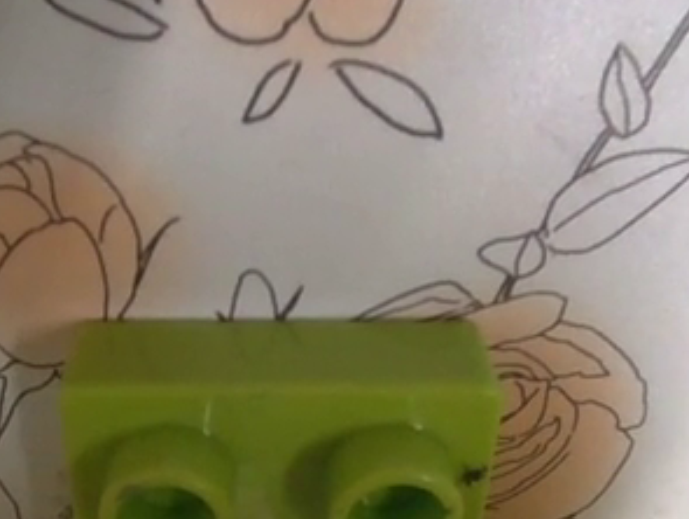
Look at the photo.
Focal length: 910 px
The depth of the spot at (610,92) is 0.07 m.
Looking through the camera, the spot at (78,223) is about 0.07 m away.
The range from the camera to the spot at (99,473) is 0.07 m.
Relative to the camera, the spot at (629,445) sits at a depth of 0.08 m.
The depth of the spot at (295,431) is 0.07 m.
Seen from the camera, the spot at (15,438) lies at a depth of 0.07 m.
